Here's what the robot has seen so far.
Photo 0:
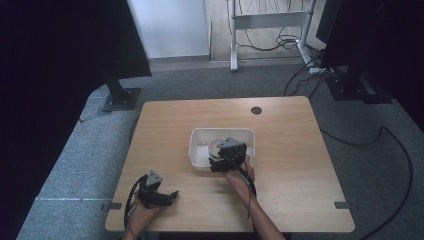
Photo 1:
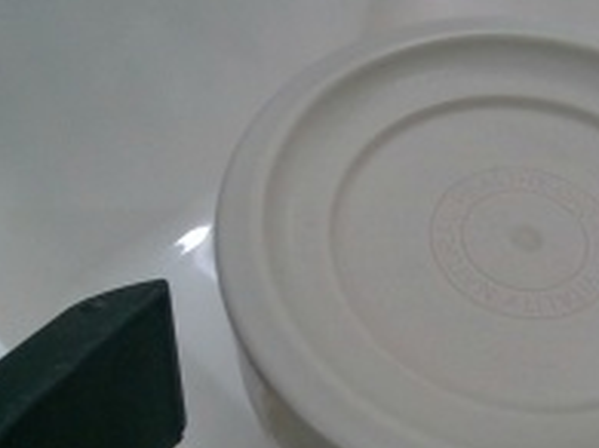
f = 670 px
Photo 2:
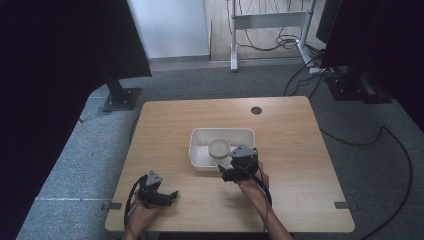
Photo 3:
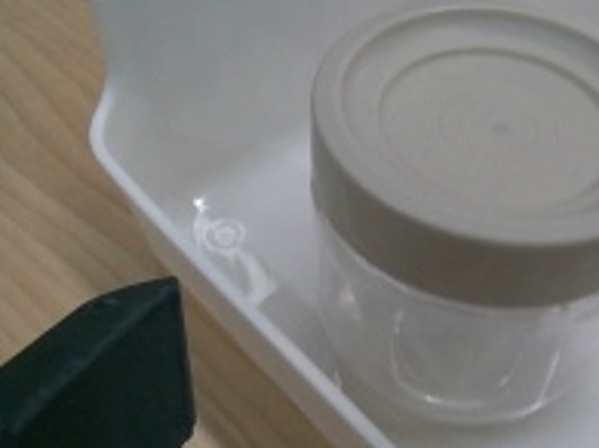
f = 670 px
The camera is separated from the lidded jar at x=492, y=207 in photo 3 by 12 cm.
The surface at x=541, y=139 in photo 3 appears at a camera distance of 13 cm.
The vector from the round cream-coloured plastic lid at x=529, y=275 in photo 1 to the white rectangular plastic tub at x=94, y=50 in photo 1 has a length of 11 cm.
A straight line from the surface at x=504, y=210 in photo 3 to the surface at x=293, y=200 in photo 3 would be 13 cm long.
